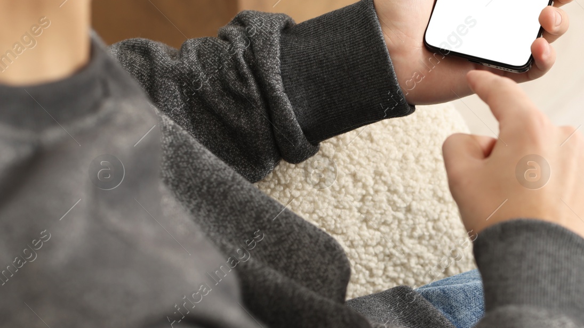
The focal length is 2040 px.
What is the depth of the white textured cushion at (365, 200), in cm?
134.5
